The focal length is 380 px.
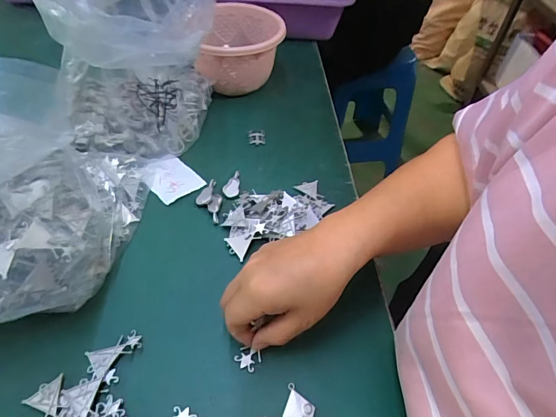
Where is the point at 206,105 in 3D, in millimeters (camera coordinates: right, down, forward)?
(-99, -142, 523)

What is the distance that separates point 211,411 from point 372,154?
1.13m

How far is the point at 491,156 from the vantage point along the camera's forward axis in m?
0.28

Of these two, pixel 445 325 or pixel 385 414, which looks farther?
pixel 385 414

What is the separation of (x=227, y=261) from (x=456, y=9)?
1665 millimetres

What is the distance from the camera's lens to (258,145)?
49.7 cm

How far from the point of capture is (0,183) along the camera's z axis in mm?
322

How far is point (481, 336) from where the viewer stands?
21.1cm

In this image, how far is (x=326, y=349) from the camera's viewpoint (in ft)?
1.06

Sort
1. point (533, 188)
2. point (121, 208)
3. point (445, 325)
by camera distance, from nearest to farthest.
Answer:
1. point (533, 188)
2. point (445, 325)
3. point (121, 208)

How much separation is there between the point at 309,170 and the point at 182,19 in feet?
0.70

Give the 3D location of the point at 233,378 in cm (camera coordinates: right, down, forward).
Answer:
(-3.6, 13.8, 30.6)

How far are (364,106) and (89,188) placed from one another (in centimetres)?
127.6

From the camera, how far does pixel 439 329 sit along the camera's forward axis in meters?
0.23

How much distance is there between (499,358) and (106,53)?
40.6cm

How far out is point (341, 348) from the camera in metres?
0.33

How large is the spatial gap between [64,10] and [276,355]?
0.38 meters

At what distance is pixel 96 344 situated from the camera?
0.32 metres

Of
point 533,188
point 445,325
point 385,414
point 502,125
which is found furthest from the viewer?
point 385,414

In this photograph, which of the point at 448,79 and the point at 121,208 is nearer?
the point at 121,208

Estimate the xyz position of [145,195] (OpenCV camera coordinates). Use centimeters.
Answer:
(-15.3, -1.5, 43.6)

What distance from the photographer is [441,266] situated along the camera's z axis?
0.845 ft

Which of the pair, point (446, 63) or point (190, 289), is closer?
point (190, 289)
